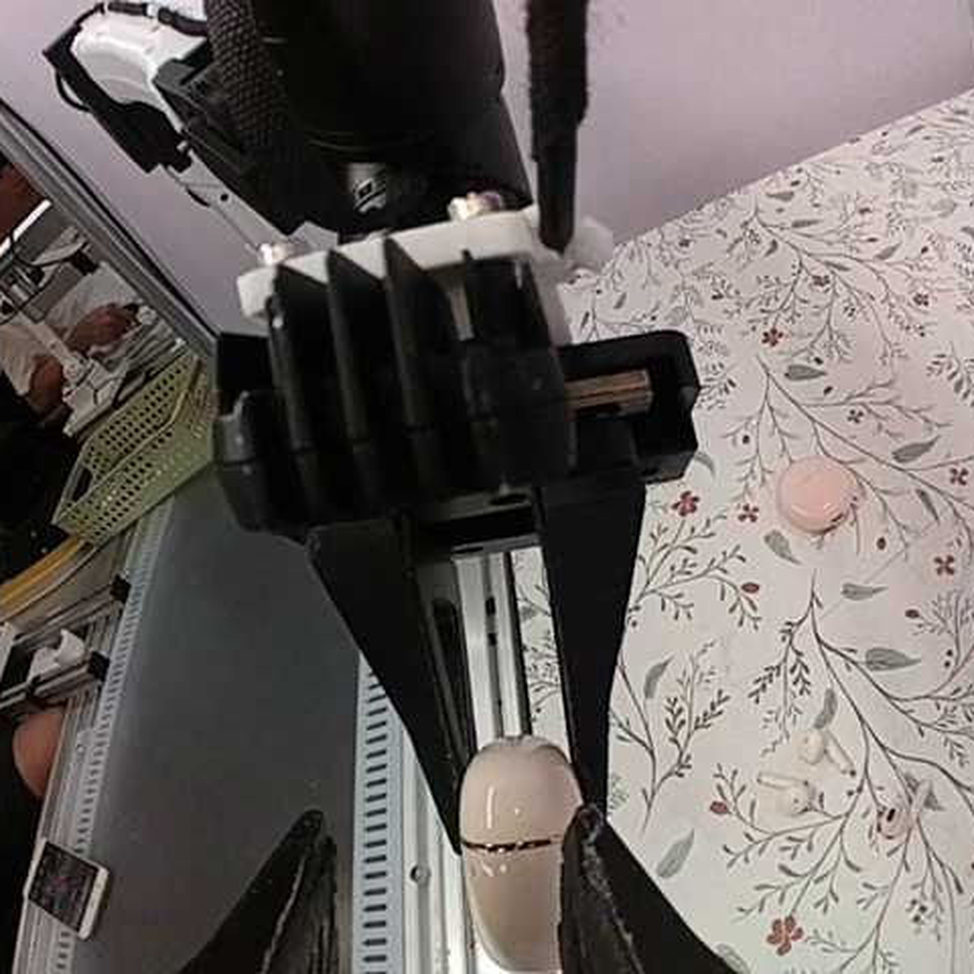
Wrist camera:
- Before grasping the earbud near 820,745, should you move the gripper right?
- yes
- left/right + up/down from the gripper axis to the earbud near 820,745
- right by 19.3 cm; down by 15.8 cm
